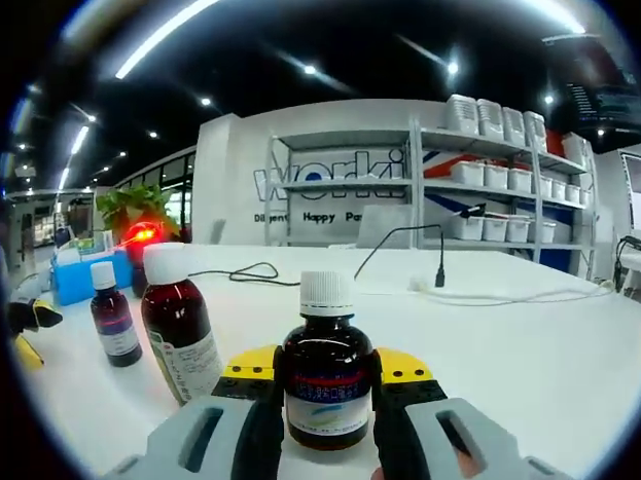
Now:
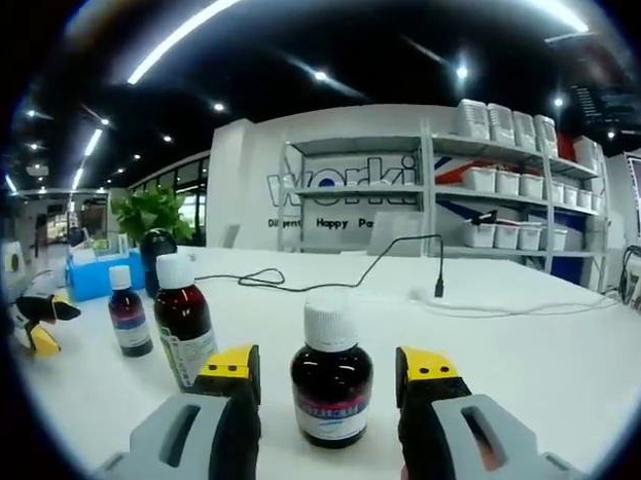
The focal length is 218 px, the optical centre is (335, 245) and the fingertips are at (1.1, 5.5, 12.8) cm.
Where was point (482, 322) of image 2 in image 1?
[481, 310]
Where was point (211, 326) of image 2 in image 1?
[210, 329]
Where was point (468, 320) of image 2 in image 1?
[472, 309]
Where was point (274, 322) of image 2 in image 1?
[270, 318]
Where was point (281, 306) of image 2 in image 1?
[276, 301]
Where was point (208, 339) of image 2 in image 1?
[206, 345]
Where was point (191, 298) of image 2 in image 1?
[186, 295]
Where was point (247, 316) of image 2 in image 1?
[242, 313]
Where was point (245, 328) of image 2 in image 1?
[241, 327]
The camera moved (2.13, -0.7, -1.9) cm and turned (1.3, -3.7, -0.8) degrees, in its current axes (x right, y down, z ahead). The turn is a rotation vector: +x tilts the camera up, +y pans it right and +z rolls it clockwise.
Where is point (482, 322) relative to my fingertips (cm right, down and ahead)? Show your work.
In image 1: (481, 310)
Lens distortion: too large to triangulate
Estimated depth: about 25.7 cm
Right of the camera: about 22.0 cm
Down from the camera: about 11.5 cm
From the fingertips = (right, down, depth) - fingertips = (22.0, 11.5, 25.7) - (1.1, 5.5, 12.8) = (20.9, 6.0, 12.9) cm
Between the fingers? no
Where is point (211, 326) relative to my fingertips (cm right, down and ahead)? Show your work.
In image 1: (210, 329)
Lens distortion: too large to triangulate
Estimated depth: about 14.3 cm
Right of the camera: about -9.7 cm
Down from the camera: about 6.4 cm
From the fingertips = (right, down, depth) - fingertips = (-9.7, 6.4, 14.3) - (1.1, 5.5, 12.8) = (-10.8, 0.9, 1.5) cm
Between the fingers? no
